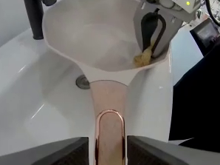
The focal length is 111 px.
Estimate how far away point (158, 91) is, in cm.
19.5
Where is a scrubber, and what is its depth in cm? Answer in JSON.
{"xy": [144, 57], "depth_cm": 22.6}
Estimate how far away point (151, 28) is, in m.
0.23
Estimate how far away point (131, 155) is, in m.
0.09
